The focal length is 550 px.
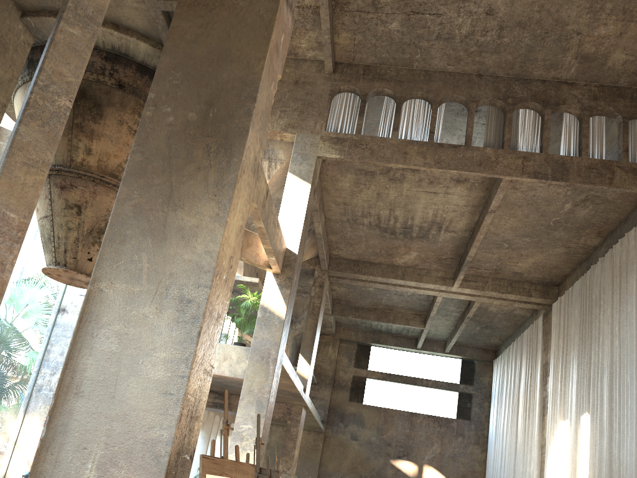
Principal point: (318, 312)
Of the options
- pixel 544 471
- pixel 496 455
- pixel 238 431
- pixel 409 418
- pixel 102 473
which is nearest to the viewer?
pixel 102 473

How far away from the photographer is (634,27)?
451 inches

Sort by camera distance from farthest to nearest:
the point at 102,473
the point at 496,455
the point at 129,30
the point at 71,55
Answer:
the point at 496,455
the point at 129,30
the point at 71,55
the point at 102,473

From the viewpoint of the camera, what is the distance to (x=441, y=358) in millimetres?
56635

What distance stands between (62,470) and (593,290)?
15.0m

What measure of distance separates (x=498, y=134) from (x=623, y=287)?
487 centimetres

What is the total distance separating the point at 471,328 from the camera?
2521cm

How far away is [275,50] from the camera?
18.6ft

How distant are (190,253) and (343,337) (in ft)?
78.7

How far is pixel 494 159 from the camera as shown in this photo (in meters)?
12.6

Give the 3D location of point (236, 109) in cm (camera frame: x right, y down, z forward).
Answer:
(-79, -196, 526)

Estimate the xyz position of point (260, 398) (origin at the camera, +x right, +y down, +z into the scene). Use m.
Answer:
(-1.19, 1.77, 11.31)

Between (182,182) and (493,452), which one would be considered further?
(493,452)

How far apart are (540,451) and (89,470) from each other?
17.3m

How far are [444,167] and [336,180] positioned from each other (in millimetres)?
3374

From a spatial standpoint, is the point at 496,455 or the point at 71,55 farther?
the point at 496,455

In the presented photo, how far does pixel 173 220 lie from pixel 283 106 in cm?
959

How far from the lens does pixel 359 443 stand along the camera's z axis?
89.3 feet

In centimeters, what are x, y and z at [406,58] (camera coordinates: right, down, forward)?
(214, -620, 1331)

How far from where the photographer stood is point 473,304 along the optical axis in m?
21.0

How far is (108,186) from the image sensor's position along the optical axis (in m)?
7.52

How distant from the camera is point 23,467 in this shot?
36.8ft
